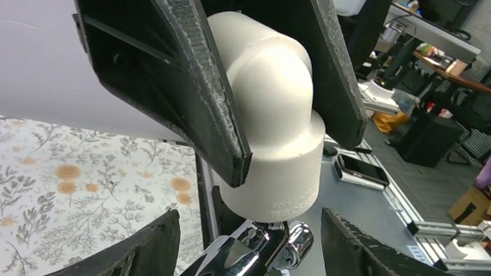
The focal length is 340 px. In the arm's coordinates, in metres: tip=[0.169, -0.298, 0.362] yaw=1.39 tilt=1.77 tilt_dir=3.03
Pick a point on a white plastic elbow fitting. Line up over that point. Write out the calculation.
White plastic elbow fitting: at (270, 111)
Going straight down, the gripper lands at: (249, 217)
Gap right in the image ≈ -0.013 m (as if seen from straight overhead; perspective puts the point's pixel right of the landing spot)
Gap up in the image ≈ -0.022 m (as if seen from straight overhead; perspective puts the point's pixel above the landing spot)
Image right, in the arm's axes = (cos(yaw), sin(yaw)) = (cos(1.39), sin(1.39)) = (0.180, 0.984)
Image up, in the arm's axes = (-sin(yaw), cos(yaw)) = (-0.984, 0.180)
Move = gap right * image right + gap up * image up = -0.013 * (0.180, 0.984) + (-0.022) * (-0.984, 0.180) = (0.019, -0.017) m
Goal = tip + move = (0.169, -0.298) + (0.019, -0.017) = (0.188, -0.315) m
Length of the move = sqrt(0.019^2 + (-0.017)^2) = 0.025 m
Lined up before moving (within 0.02 m)? 0.025 >= 0.02, so no
